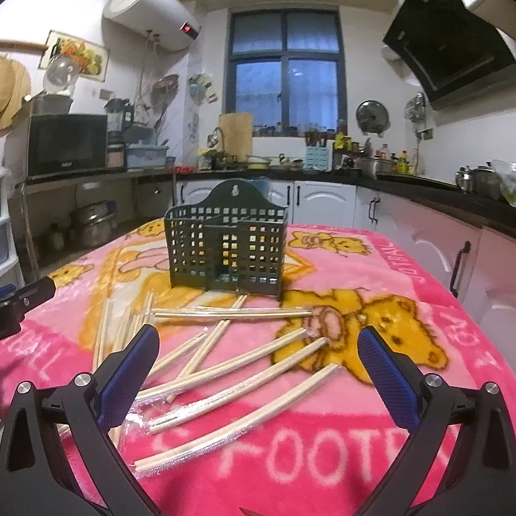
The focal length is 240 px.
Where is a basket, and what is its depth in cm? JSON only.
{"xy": [226, 241], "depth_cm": 33.9}
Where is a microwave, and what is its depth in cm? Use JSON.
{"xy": [72, 138], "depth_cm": 68.6}
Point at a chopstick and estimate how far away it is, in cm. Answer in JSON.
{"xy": [182, 414], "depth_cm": 15.4}
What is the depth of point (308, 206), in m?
1.535
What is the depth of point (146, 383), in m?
0.184
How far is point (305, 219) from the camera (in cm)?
157.2
